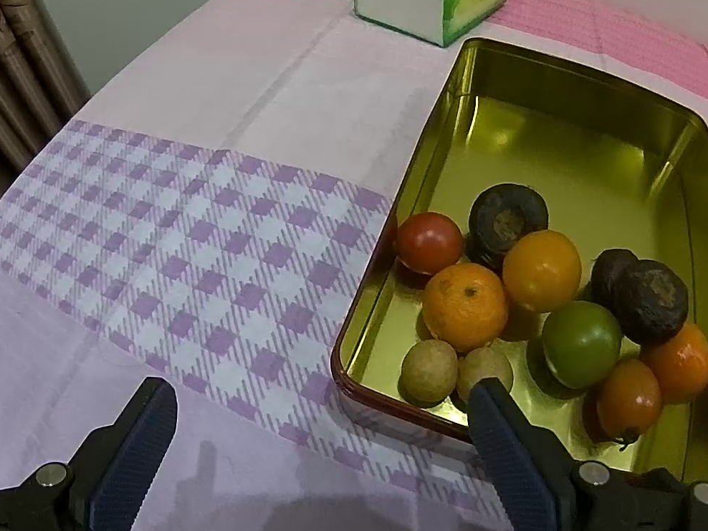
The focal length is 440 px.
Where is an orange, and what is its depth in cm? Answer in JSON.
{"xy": [466, 307], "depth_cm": 17.2}
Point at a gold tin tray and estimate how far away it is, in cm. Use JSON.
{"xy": [625, 168], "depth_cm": 23.8}
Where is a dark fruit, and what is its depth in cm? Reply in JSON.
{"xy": [648, 291], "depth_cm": 14.1}
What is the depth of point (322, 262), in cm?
22.2
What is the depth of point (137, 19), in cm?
72.3
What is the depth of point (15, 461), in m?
0.175
